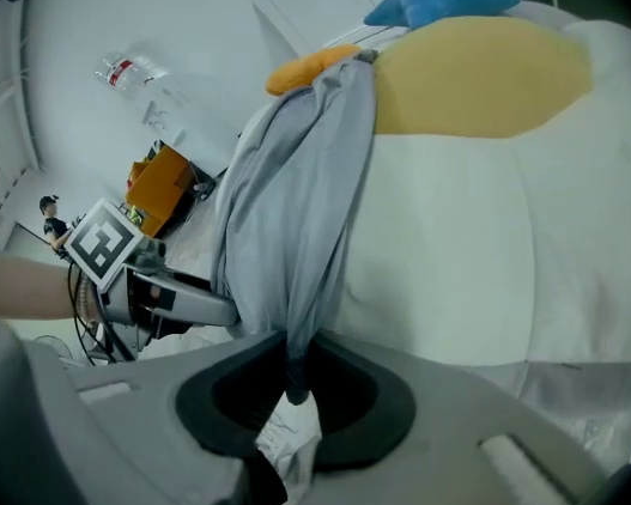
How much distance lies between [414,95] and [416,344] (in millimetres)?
215

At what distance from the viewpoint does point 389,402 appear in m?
0.047

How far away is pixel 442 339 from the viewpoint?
8.8 centimetres

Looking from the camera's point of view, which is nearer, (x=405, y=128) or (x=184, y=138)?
(x=405, y=128)

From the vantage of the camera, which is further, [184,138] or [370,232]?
[184,138]

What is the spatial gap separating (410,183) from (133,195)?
1.665 meters

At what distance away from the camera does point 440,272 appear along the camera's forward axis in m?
0.096

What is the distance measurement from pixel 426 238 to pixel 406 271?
0.077ft

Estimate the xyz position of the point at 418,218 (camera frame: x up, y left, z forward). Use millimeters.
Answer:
(21, -66, 108)

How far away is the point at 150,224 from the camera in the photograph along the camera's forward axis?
120.5 centimetres

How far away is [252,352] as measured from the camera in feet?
0.249

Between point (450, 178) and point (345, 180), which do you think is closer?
point (450, 178)

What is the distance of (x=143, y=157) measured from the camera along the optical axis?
4.160ft

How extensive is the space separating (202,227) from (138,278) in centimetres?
102.1

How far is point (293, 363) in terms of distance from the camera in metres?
0.099

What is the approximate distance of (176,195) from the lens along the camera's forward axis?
122.1 cm

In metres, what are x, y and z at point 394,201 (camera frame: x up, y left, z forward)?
(0.035, -0.055, 0.120)

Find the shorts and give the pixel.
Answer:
(292, 236)
